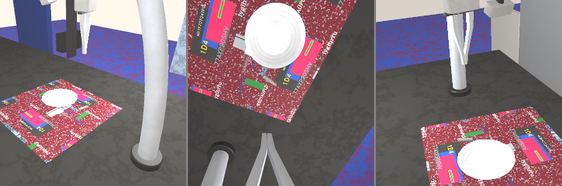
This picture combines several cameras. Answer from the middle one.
For alignment with the plate, is a left correction of the hand required? Reply YES or NO. NO
Is the gripper's aim off the battery by no more than 40 mm? Reply YES or NO. YES
Still short of the battery after the jaws advance 300 mm straight ahead? Reply YES or NO. NO
After a 100 mm push forward along its pointing axis, is the end effector still shy of the plate? Reply YES or NO. YES
